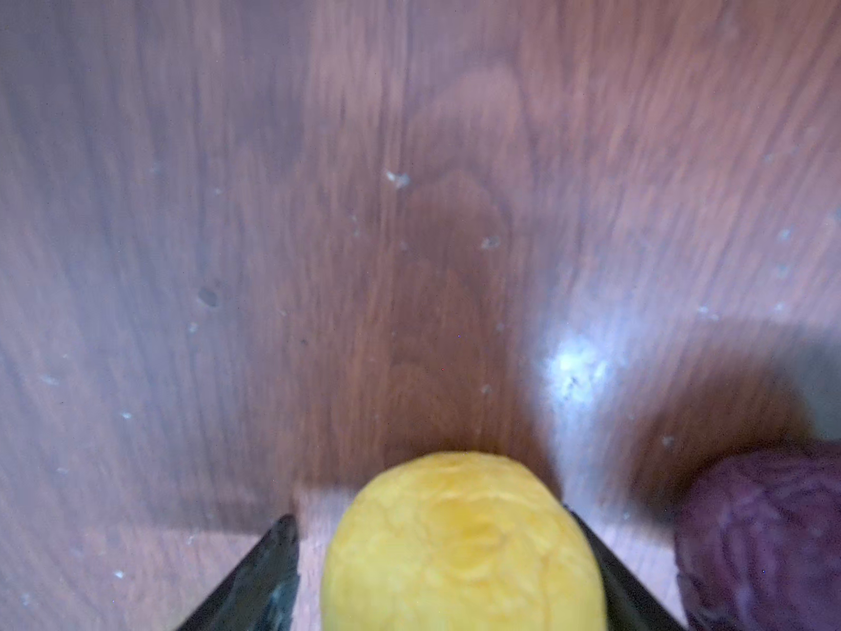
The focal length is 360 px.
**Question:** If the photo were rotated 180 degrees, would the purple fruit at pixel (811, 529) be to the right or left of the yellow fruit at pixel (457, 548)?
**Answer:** left

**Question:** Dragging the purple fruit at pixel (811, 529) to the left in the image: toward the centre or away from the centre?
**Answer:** toward the centre

